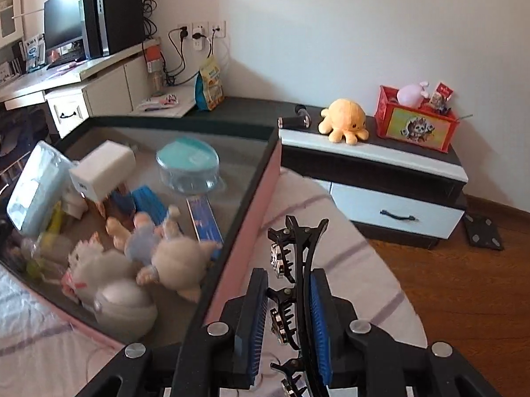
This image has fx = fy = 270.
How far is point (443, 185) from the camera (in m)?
0.996
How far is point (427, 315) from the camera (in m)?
0.907
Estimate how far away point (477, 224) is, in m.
1.248
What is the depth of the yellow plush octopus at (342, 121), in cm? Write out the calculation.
Physical size ≈ 16.4 cm
Opposite edges: (321, 121), (365, 121)
Size in the image = 365 - 321 = 44 px
Distance from the camera = focal length * physical size / size in the image = 270 * 16.4 / 44 = 100.6 cm
